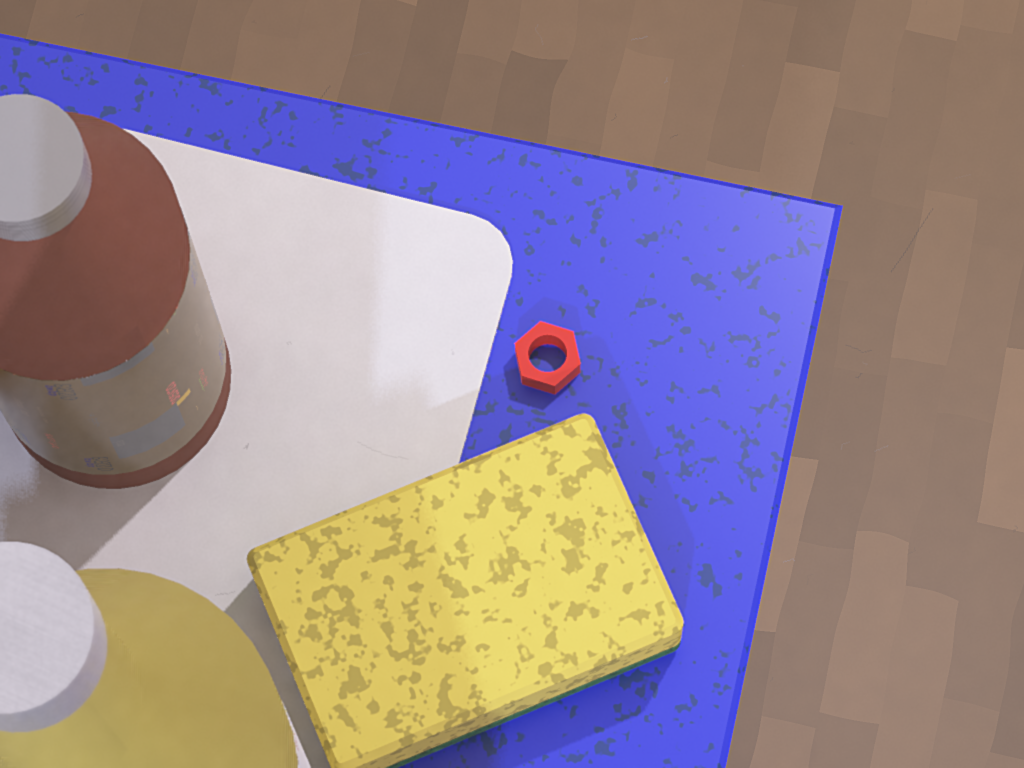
Ranking the spot at pixel <128, 765> and the nut at <538, 339> by depth, the farther comes out as the nut at <538, 339>.
Ranking the sponge at <467, 598> and the spot at pixel <143, 672> by depth, the farther comes out as the sponge at <467, 598>.
The range from the camera to the spot at pixel <218, 386> is 34.4in.
The camera sees the spot at pixel <518, 560> at a depth of 33.6in.
